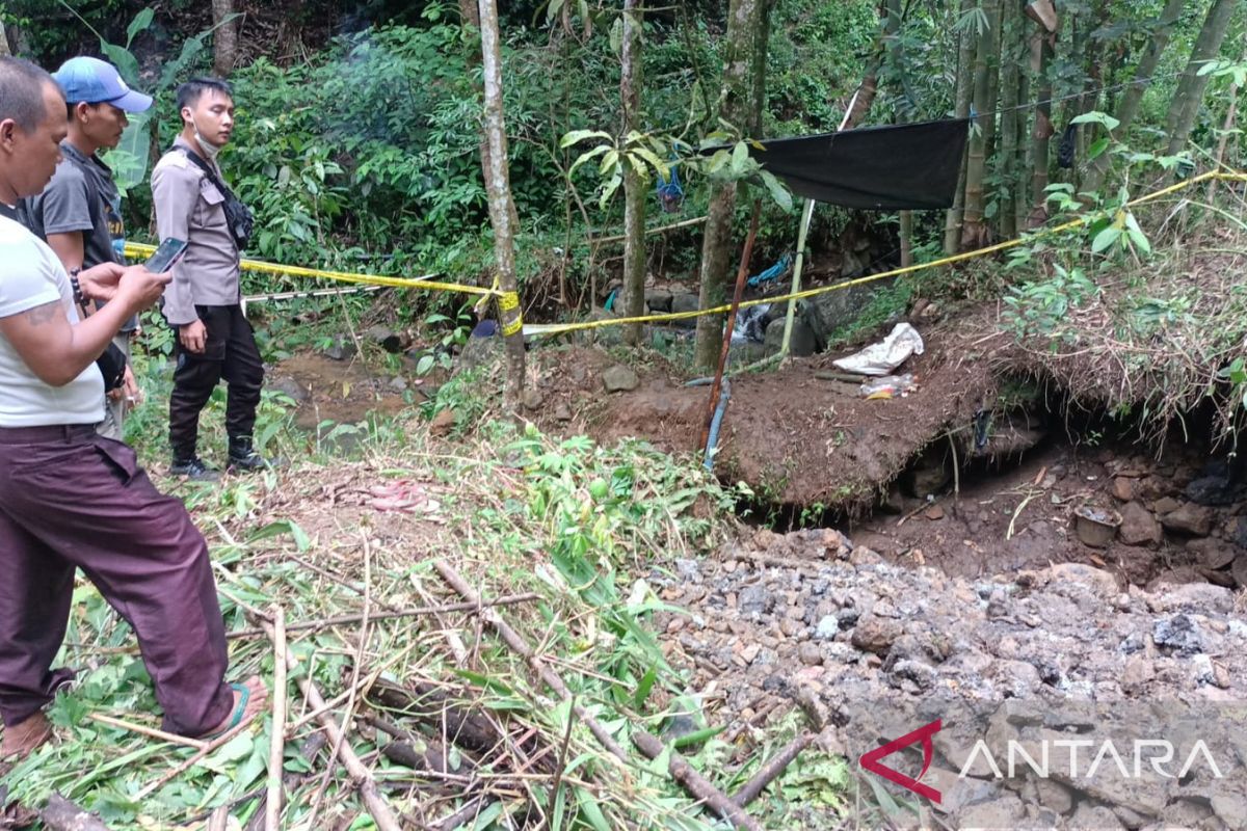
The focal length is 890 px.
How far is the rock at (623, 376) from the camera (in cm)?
552.7
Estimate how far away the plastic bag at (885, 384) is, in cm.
545.7
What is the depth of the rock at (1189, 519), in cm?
489.1
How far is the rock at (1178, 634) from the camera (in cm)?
321.1
